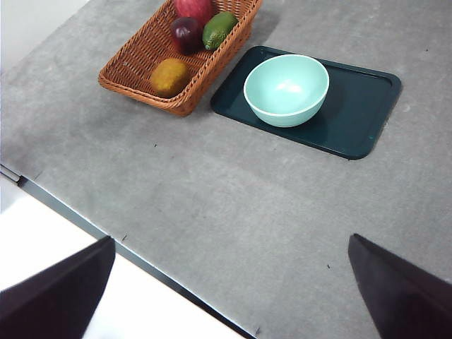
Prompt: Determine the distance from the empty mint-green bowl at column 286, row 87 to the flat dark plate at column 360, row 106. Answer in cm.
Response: 11.5 cm.

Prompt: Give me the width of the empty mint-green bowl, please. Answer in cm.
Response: 12.2 cm.

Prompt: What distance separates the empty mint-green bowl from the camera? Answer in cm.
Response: 50.6 cm.

